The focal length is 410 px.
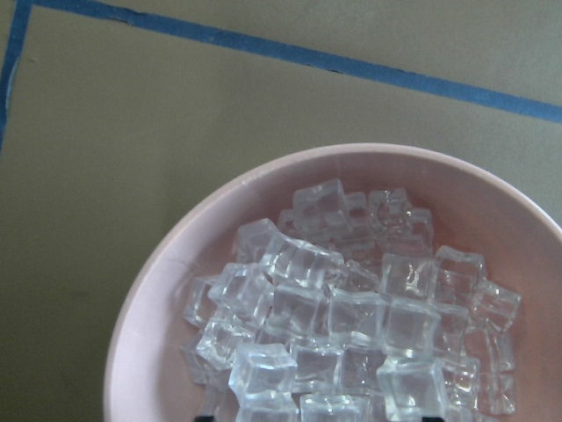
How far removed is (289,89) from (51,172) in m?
0.154

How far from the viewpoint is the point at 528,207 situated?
0.154 m

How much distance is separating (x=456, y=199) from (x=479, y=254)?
0.045 metres

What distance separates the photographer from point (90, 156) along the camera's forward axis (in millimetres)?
248

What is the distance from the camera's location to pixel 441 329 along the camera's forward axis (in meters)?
0.201

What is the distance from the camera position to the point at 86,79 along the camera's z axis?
24.6 cm

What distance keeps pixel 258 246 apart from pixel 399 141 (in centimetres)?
11.3

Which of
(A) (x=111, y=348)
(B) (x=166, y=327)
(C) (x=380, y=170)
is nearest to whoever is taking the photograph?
(A) (x=111, y=348)

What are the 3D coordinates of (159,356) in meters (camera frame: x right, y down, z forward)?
(-0.059, 0.071, 0.195)

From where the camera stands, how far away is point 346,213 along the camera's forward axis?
0.203 m

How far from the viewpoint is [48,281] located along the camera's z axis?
0.823 feet

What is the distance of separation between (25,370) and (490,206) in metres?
0.281

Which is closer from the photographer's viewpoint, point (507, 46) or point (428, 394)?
point (428, 394)

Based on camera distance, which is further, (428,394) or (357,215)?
(357,215)

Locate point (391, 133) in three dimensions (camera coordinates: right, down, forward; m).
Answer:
(0.067, -0.047, 0.250)

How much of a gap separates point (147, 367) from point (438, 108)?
0.217 metres

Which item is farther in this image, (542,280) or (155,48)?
(155,48)

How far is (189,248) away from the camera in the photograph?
17.8cm

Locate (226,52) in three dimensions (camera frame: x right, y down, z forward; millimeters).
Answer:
(-34, -96, 247)

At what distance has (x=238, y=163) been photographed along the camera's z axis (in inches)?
9.82

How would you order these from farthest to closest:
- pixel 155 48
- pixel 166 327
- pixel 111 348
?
pixel 155 48
pixel 166 327
pixel 111 348

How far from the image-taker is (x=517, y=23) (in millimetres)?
249

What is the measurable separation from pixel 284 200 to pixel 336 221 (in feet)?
0.092
